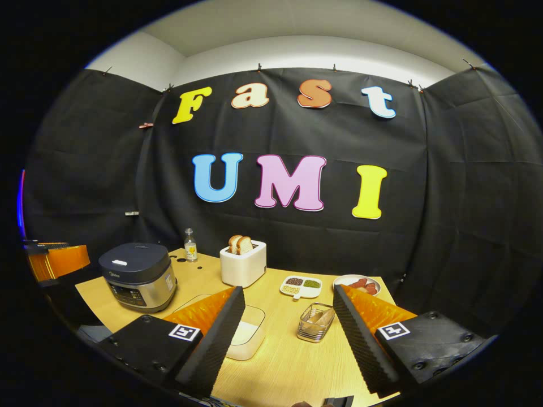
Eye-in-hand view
further back: the square rice container at [246, 338] or pixel [297, 182] - Pixel [297, 182].
further back: pixel [362, 78] or pixel [142, 158] - Pixel [142, 158].
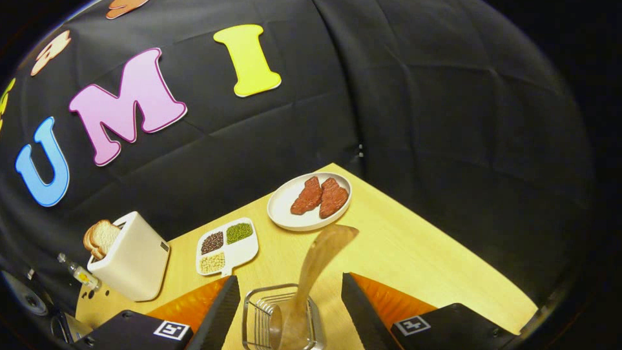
further back: the plate at [286, 212] or pixel [378, 86] - Pixel [378, 86].
further back: pixel [363, 143] or pixel [363, 94] - Pixel [363, 143].
